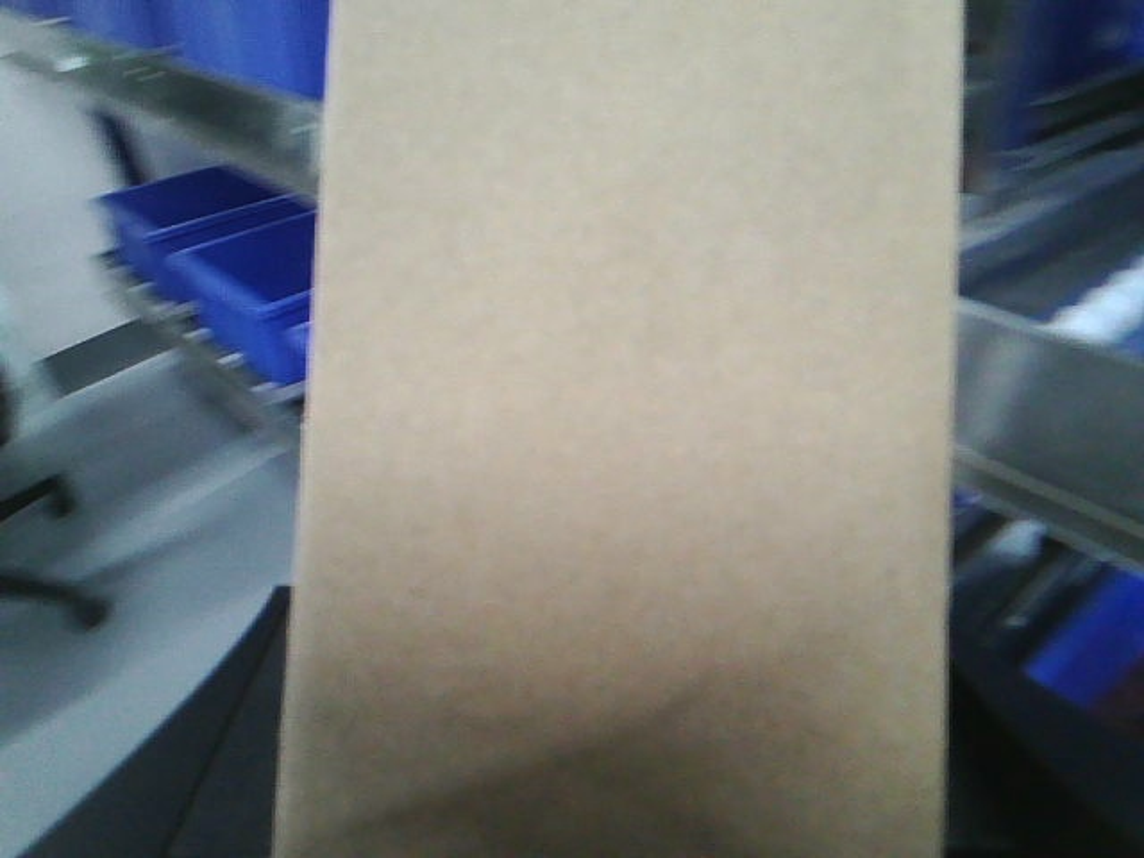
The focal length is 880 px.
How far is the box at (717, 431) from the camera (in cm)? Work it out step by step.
Physical span: about 5.9 cm
Edge pixels: (306, 421), (949, 437)
Span in the image = sqrt((949 - 306)^2 + (437 - 421)^2) = 643 px
Distance from the camera = focal length * physical span / span in the image = 880 * 5.9 / 643 = 8.1 cm
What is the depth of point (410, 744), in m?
0.078
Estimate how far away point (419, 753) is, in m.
0.078
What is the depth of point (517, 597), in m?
0.079
